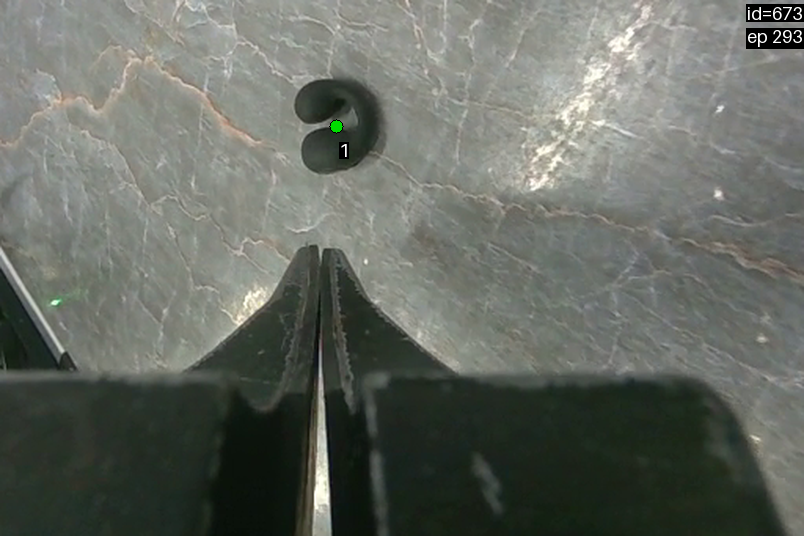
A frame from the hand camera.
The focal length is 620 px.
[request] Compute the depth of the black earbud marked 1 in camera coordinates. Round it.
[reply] 18 cm
